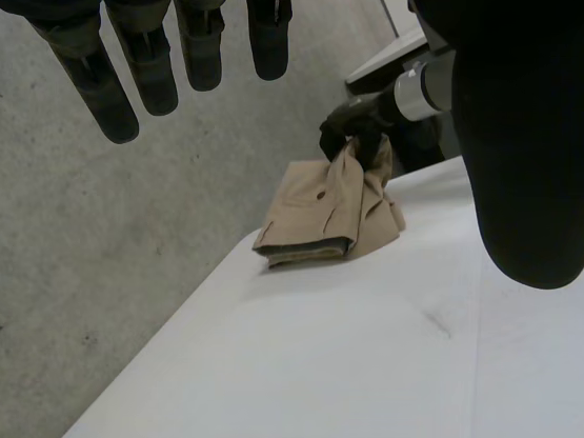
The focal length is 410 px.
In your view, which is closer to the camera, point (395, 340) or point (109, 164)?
point (395, 340)

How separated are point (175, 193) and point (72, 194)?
21.2cm

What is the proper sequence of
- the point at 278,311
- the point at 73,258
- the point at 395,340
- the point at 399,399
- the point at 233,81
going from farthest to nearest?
1. the point at 233,81
2. the point at 73,258
3. the point at 278,311
4. the point at 395,340
5. the point at 399,399

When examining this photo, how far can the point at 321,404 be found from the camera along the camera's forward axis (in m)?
0.35

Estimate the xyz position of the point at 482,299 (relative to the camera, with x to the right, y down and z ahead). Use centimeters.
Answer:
(17.0, 7.2, 36.9)

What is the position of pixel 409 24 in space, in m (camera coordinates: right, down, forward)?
(0.711, -1.173, 2.539)

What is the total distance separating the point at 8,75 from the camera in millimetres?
632

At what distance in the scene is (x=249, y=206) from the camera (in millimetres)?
1012

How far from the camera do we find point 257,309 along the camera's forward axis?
0.58 metres

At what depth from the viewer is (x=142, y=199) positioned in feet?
2.52

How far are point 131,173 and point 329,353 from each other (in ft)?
1.76

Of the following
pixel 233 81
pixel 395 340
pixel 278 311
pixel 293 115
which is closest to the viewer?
pixel 395 340

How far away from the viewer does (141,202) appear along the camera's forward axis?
2.508 ft

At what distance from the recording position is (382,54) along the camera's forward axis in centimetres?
183.8

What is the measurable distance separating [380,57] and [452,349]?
168.3cm

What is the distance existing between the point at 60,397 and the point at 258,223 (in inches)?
22.46

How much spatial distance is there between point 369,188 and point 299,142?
2.341 ft

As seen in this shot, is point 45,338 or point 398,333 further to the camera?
point 45,338

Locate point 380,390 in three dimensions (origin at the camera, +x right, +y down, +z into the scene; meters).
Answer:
(0.072, 0.140, 0.333)

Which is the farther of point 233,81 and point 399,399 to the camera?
point 233,81

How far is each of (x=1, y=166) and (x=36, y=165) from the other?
0.05 m

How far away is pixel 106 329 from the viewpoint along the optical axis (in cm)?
64.5

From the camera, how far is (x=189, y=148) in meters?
0.90
